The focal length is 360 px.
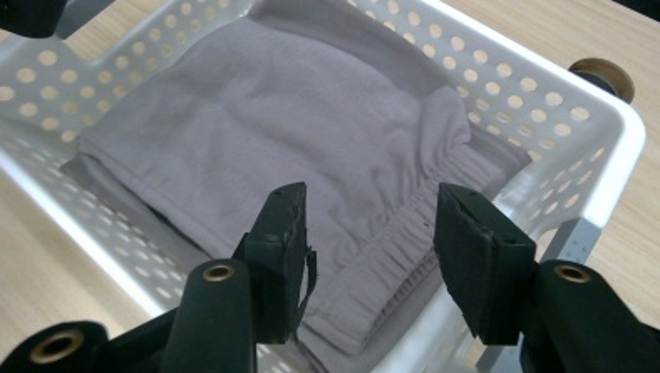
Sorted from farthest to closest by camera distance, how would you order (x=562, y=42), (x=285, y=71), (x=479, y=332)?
(x=562, y=42) > (x=285, y=71) > (x=479, y=332)

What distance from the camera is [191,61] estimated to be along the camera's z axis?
259 millimetres

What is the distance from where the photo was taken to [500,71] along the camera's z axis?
200 mm

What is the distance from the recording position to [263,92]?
248 millimetres

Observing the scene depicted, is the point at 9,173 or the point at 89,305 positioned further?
the point at 89,305

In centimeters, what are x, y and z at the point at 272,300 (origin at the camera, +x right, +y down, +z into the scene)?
(-1.2, 2.4, 7.6)

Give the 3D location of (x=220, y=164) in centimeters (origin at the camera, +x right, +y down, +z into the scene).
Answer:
(-7.0, -1.4, 23.5)

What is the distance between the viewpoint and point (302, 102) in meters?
0.244

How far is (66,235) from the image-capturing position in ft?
0.811

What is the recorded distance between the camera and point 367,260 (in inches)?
7.87

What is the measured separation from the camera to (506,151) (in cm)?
22.8

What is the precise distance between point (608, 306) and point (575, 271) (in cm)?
1.0

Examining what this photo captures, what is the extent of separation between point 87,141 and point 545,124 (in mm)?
283

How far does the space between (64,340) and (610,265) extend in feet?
0.899

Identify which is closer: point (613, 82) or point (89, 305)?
point (89, 305)

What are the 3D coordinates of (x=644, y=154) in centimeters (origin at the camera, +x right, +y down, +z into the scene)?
(21.8, -2.2, 24.5)

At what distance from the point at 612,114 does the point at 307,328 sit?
0.613 feet

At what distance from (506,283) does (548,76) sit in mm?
156

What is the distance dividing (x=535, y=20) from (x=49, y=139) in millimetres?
364

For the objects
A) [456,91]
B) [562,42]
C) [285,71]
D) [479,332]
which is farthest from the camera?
[562,42]

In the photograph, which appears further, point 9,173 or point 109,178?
point 109,178

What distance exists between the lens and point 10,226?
25.0cm

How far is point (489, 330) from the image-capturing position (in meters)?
0.075
